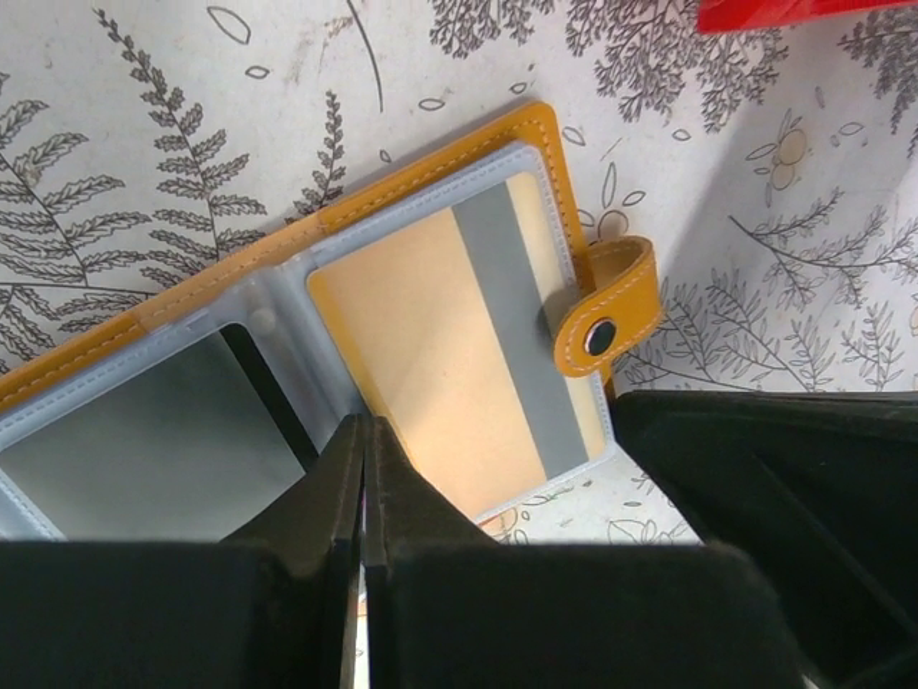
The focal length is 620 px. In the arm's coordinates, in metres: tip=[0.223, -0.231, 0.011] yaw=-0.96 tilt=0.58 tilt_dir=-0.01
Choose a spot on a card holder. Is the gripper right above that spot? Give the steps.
Card holder: at (400, 312)
Going straight down, the gripper lands at: (358, 416)
Error right in the picture ~ 0.006 m
Error up in the picture ~ 0.030 m
Picture right, in the arm's axes = (cos(yaw), sin(yaw)) = (cos(-0.96), sin(-0.96)) = (0.574, -0.819)
Picture up, in the arm's axes = (-sin(yaw), cos(yaw)) = (0.819, 0.574)
Move = error right * picture right + error up * picture up = 0.006 * (0.574, -0.819) + 0.030 * (0.819, 0.574) = (0.028, 0.012) m
New position = tip + move = (0.223, -0.231) + (0.028, 0.012) = (0.251, -0.219) m
Length of the move = sqrt(0.028**2 + 0.012**2) = 0.030 m
Lined up (within 0.02 m)? 0.030 >= 0.02, so no
